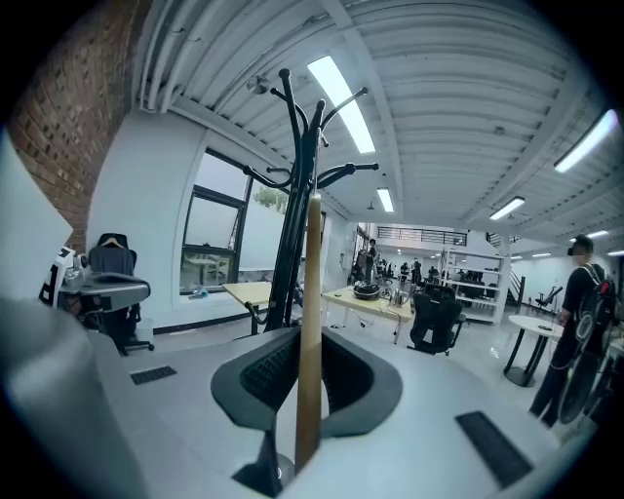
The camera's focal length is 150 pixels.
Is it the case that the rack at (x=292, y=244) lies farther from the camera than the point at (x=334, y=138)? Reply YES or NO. NO.
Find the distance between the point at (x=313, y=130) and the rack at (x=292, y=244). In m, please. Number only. 0.319
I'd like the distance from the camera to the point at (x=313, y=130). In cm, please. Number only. 33.4
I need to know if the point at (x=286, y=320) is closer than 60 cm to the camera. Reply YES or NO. YES.
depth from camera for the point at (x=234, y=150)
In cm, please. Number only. 179.4
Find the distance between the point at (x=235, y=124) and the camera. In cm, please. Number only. 156.6
